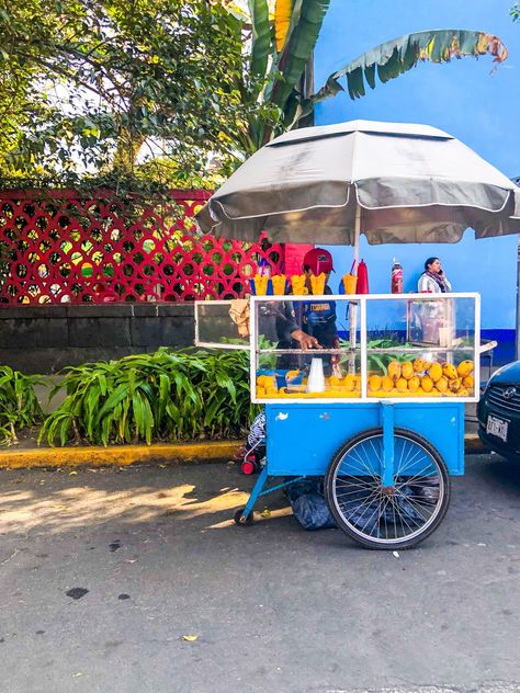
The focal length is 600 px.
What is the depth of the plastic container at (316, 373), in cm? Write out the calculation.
Edges: (318, 357), (315, 393)
Real size ≈ 22.3 cm
Size in pixels = √((318 - 315)² + (393 - 357)²) = 36 px
Distance = focal length · real size / size in pixels = 600 · 22.3 / 36 = 371.7 cm
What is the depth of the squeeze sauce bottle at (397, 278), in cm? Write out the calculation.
Edges: (395, 259), (395, 294)
Real size ≈ 25.2 cm
Size in pixels = 294 - 259 = 35 px
Distance = focal length · real size / size in pixels = 600 · 25.2 / 35 = 432.0 cm
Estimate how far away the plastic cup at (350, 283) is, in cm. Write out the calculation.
Edges: (349, 273), (349, 294)
Real size ≈ 13.5 cm
Size in pixels = 294 - 273 = 21 px
Distance = focal length · real size / size in pixels = 600 · 13.5 / 21 = 385.7 cm
